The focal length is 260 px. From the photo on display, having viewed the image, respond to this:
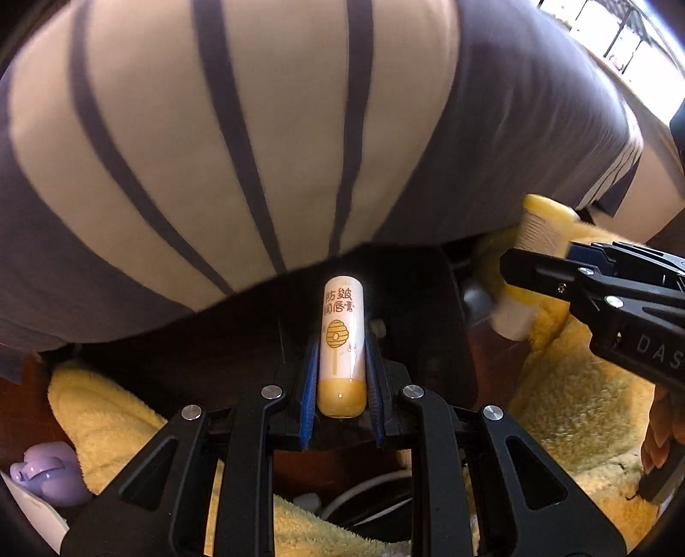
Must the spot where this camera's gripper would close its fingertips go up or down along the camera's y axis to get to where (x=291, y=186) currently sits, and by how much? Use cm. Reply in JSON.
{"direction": "up", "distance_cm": 7.8}

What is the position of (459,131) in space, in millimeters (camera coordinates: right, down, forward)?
(61, -75, 112)

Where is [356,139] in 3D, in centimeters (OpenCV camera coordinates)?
(0.6, -6.0, 10.5)

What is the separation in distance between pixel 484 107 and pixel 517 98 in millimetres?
27

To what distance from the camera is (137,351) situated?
1.182 ft

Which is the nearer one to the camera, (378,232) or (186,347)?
(378,232)

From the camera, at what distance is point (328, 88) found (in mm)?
78

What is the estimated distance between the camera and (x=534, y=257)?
0.319 feet

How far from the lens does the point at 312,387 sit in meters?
0.093

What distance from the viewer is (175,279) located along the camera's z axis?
0.150 meters

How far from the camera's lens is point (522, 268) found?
0.338ft

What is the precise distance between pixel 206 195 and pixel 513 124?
0.169m

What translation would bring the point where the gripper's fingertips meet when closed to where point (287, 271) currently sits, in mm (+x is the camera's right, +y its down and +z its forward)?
(-47, -39, 91)

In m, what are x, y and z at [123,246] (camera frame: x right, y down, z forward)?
(-0.111, -0.015, 0.099)

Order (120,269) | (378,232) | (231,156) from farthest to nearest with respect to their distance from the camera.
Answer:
(378,232)
(120,269)
(231,156)

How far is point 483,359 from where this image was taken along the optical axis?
493 mm

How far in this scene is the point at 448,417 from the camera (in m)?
0.064

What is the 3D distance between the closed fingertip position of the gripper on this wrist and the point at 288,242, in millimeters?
79

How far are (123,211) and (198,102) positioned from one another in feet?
0.195

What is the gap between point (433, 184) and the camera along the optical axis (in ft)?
0.514

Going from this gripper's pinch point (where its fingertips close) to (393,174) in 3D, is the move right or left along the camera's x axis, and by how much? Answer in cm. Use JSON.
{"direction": "right", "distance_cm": 2.8}

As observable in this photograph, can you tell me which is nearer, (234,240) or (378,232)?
(234,240)

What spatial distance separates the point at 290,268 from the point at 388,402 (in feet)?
0.519

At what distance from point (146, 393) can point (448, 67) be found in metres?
0.570

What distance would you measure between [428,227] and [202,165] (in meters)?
0.191

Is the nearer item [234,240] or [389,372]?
[389,372]

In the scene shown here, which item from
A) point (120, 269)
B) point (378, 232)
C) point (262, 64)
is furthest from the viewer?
point (378, 232)
